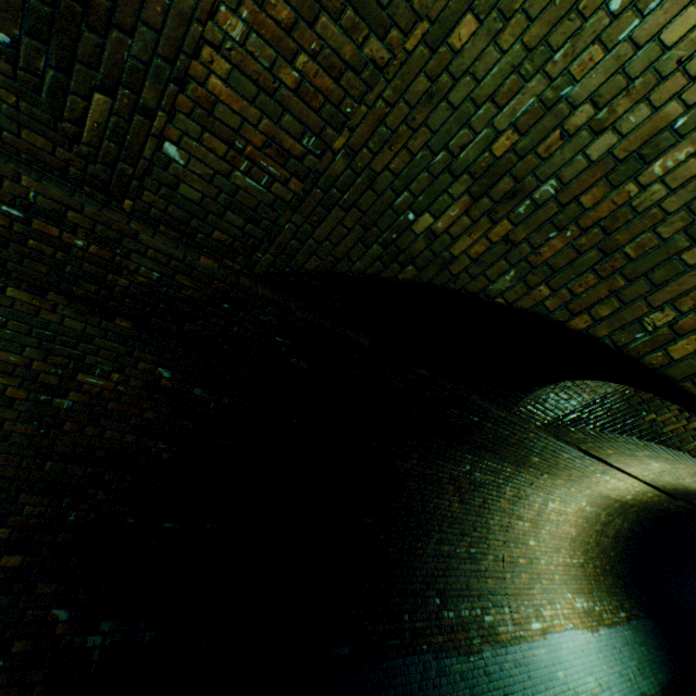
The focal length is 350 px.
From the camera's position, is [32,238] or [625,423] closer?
[32,238]

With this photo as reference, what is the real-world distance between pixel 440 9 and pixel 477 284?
1.46 m

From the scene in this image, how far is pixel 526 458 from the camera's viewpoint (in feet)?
20.2

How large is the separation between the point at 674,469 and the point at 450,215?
9.36 m

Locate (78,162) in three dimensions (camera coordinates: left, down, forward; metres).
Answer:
(1.58, -1.09, 2.04)

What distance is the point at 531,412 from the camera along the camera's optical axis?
5.10 metres

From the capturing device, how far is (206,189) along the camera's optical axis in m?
2.27

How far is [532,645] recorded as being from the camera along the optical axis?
654 cm

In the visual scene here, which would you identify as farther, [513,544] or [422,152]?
[513,544]

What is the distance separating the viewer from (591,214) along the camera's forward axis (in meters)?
1.97

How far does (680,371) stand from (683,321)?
0.26 metres

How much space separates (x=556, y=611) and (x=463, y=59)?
33.1ft

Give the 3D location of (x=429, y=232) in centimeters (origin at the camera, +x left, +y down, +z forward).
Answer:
(-55, -78, 235)

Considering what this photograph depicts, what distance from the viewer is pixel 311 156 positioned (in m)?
2.18

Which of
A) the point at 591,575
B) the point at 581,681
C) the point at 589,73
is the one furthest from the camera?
the point at 591,575

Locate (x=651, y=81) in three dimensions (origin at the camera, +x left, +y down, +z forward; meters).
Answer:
(-1.48, -1.30, 1.70)

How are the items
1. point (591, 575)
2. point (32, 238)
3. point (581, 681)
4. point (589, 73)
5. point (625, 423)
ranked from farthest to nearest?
point (591, 575)
point (581, 681)
point (625, 423)
point (32, 238)
point (589, 73)

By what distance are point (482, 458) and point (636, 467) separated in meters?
3.92

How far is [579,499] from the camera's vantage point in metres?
8.48

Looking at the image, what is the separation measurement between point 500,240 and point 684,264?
2.97 ft

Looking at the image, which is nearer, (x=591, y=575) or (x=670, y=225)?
(x=670, y=225)

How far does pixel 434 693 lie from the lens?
4746 millimetres

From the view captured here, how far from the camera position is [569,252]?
206 centimetres
